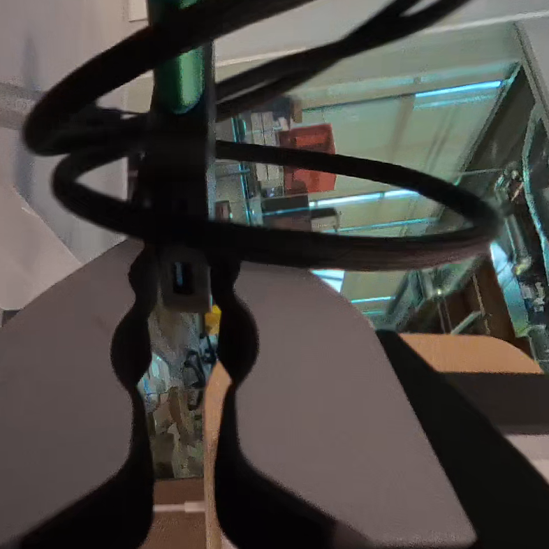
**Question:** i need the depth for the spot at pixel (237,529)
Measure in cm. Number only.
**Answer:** 7.7

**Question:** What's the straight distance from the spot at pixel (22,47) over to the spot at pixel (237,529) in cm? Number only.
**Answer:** 29.3

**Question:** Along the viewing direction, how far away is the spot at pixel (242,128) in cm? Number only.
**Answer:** 376.1

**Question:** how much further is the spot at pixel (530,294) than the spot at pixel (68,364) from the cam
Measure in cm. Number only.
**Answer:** 433.6

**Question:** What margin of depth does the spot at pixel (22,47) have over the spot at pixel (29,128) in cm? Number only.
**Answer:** 17.0

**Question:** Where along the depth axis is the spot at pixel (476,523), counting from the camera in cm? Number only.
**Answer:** 7.0

